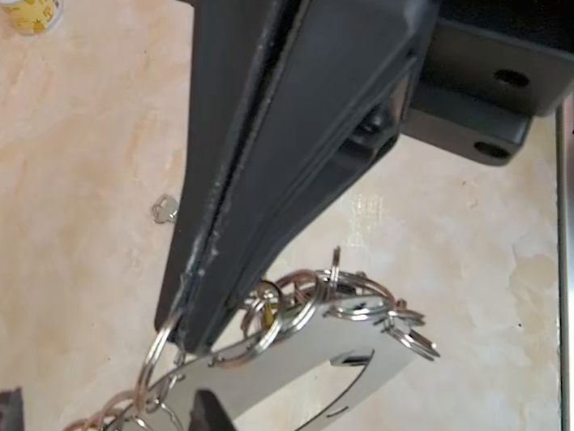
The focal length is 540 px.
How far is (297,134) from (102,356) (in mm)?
439

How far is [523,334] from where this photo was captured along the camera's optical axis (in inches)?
19.23

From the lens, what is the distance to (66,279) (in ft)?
1.706

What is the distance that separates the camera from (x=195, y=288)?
11.9 cm

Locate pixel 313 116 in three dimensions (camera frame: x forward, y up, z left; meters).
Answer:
(0.112, 0.018, -0.004)

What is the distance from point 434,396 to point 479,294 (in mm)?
80

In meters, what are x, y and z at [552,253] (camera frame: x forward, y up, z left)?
(0.506, -0.019, -0.184)

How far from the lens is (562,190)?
20.56 inches

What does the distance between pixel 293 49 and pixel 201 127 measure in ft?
0.078

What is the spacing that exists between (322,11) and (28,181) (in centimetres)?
53.5

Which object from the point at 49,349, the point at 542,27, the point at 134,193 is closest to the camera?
the point at 542,27

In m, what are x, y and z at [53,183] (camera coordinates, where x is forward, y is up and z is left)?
(0.558, 0.027, 0.249)

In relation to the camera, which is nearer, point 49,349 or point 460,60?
point 460,60

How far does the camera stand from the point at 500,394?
47.6cm

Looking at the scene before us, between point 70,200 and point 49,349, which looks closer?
point 49,349

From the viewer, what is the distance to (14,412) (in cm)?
8.6

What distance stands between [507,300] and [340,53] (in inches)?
16.50

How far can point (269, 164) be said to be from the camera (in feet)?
0.375

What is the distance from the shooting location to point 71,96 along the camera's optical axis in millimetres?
595

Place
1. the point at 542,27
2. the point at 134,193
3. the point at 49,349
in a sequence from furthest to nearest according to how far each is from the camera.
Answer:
the point at 134,193 > the point at 49,349 > the point at 542,27

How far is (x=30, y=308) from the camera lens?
512mm

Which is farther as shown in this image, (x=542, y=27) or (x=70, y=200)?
(x=70, y=200)

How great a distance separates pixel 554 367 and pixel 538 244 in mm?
81
